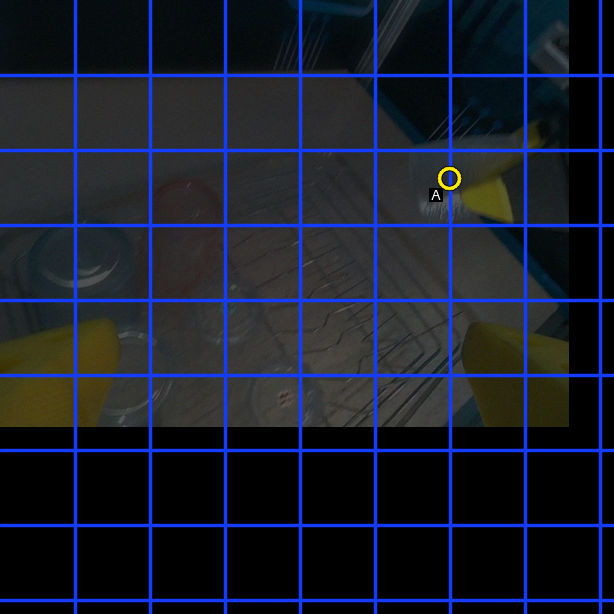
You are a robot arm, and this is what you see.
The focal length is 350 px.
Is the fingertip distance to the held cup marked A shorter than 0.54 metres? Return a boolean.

True

